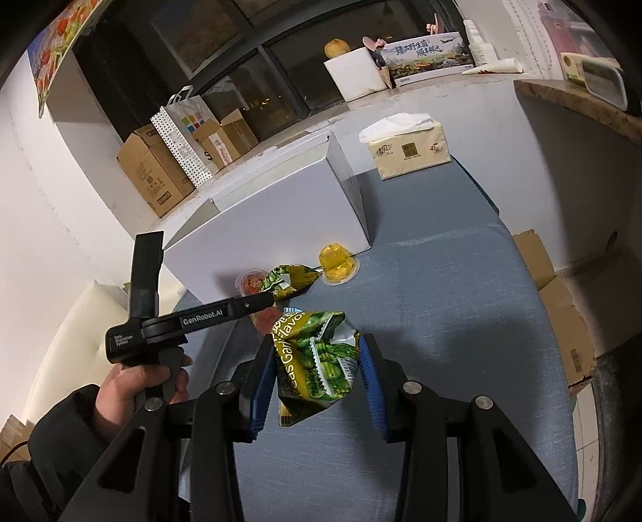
How far is it from the spot at (525, 220) over to the spot at (487, 222)? Report lengths in cm. Roughly is fine.
=> 51 cm.
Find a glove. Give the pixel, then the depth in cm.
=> I can't see the glove here.
Locate a white box with one point.
=> (281, 209)
